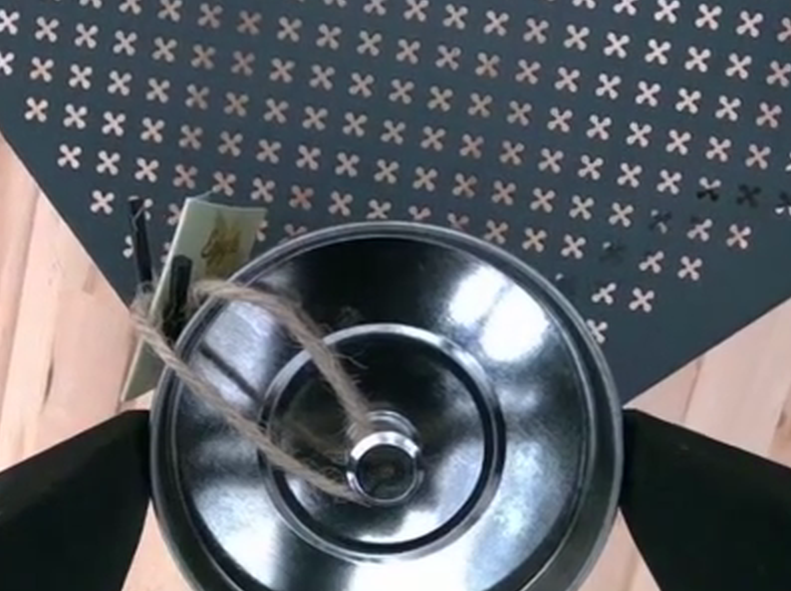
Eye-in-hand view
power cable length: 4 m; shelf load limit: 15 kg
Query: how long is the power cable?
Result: the power cable is 4 m long.
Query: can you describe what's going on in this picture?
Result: a round, shiny metal object with a loop of twine sits between two black gripper fingers. behind it is a dark sheet with a repeating pattern of small light x shapes, all on a light wooden surface. a small pale tag with a gold-colored mark is near the twine.
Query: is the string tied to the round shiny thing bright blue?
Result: no, the string is a natural tan or brown color.
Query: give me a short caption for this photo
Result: a shiny round metal object with a twine loop, seen over a dark patterned sheet on a wooden surface.
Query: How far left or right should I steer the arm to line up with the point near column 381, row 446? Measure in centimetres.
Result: 0.2cm left.
